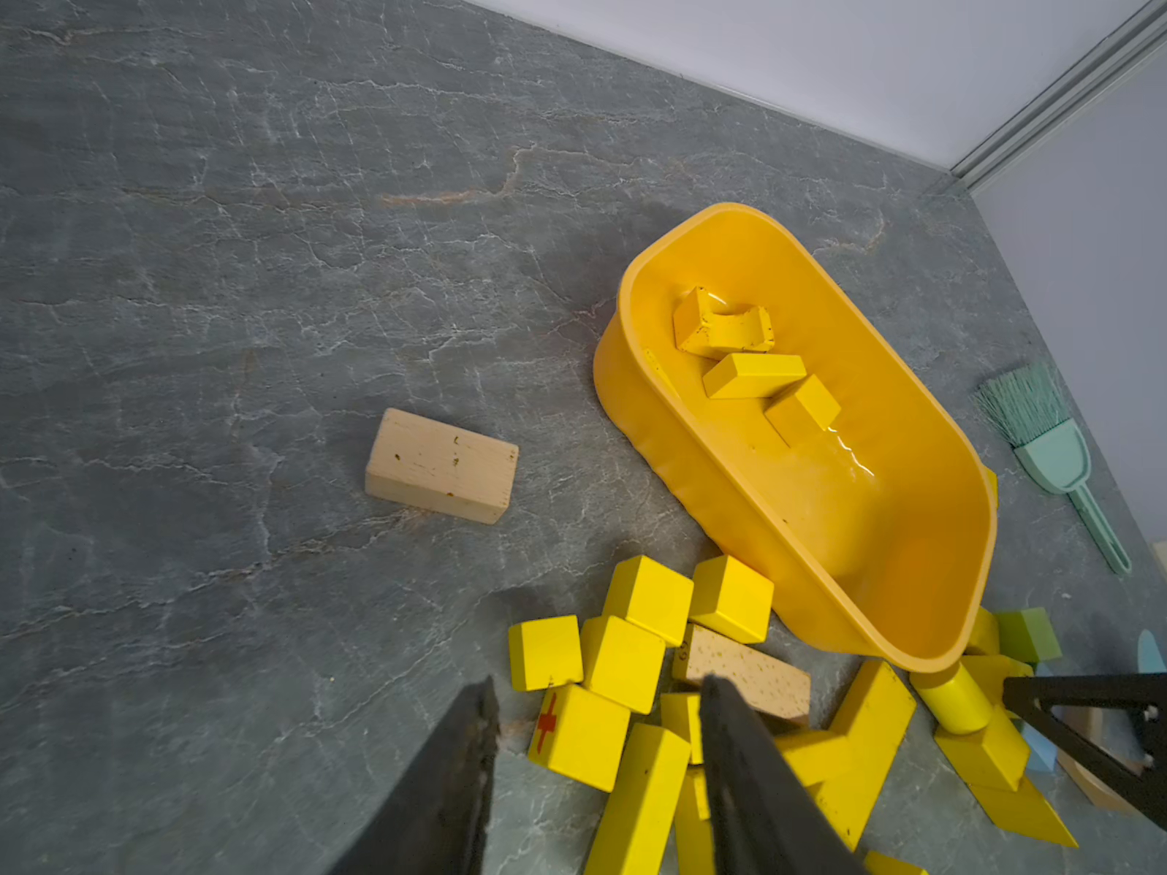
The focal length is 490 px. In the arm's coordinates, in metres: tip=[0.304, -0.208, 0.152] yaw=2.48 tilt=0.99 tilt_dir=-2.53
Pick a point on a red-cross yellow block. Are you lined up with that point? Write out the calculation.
Red-cross yellow block: at (579, 735)
Where the gripper would land, going straight down: (456, 702)
Offset right in the picture: about 0.044 m
Offset up in the picture: about -0.011 m
Picture right, in the arm's axes = (cos(yaw), sin(yaw)) = (cos(2.48), sin(2.48)) = (-0.789, 0.614)
Picture up, in the arm's axes = (-sin(yaw), cos(yaw)) = (-0.614, -0.789)
Move = offset right * picture right + offset up * picture up = 0.044 * (-0.789, 0.614) + (-0.011) * (-0.614, -0.789) = (-0.028, 0.036) m
Goal = tip + move = (0.304, -0.208) + (-0.028, 0.036) = (0.276, -0.172) m
Length of the move = sqrt((-0.028)^2 + 0.036^2) = 0.046 m
Lined up (within 0.02 m)? 0.046 >= 0.02, so no
